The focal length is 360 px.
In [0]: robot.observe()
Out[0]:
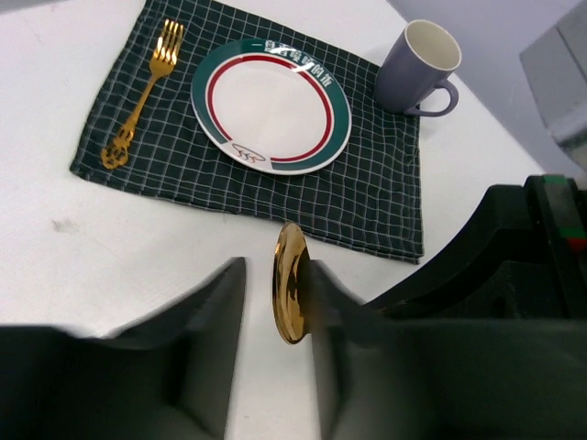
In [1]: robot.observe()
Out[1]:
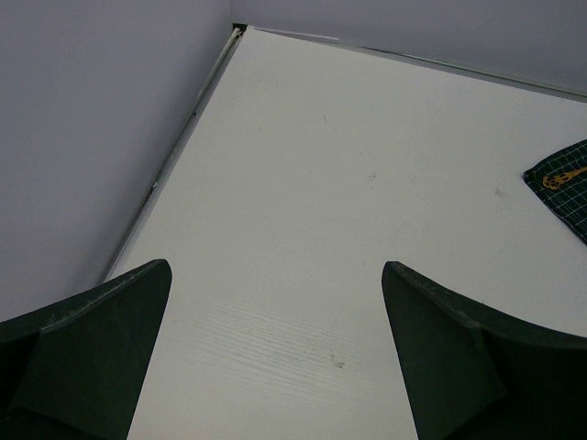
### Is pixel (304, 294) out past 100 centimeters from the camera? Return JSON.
{"estimate": false}

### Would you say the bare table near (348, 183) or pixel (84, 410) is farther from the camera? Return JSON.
{"estimate": "bare table near (348, 183)"}

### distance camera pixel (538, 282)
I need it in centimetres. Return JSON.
{"estimate_cm": 46.5}

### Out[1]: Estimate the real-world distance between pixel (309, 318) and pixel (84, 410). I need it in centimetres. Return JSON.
{"estimate_cm": 35.6}

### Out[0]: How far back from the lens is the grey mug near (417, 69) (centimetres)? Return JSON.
{"estimate_cm": 43.4}

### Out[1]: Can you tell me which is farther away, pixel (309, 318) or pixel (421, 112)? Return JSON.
{"estimate": "pixel (421, 112)"}

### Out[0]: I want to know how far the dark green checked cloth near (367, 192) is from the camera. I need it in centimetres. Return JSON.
{"estimate_cm": 44.8}

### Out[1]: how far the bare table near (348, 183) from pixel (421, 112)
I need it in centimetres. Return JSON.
{"estimate_cm": 20.4}

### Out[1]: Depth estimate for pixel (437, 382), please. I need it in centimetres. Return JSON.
{"estimate_cm": 9.6}

